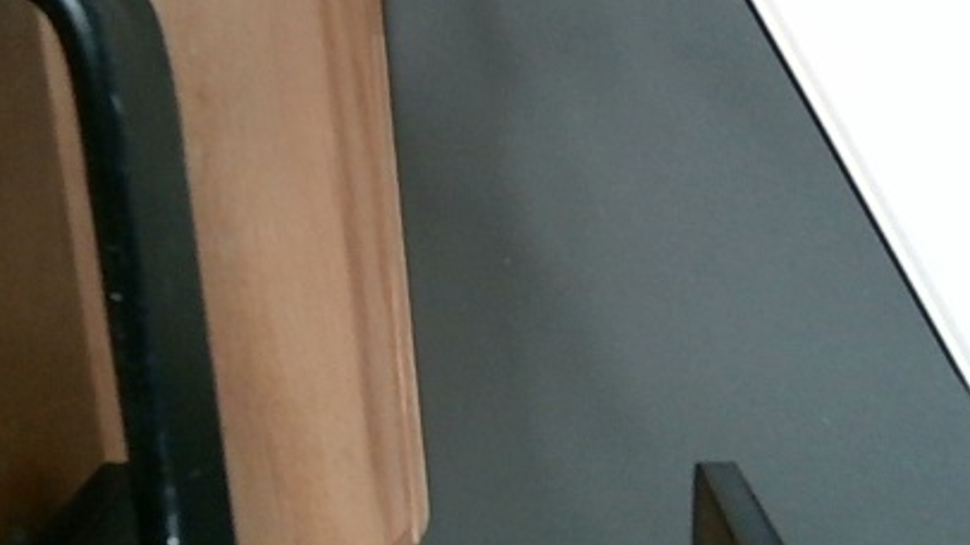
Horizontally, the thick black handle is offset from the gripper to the left.
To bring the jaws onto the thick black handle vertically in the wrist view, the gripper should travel 79 millimeters up.
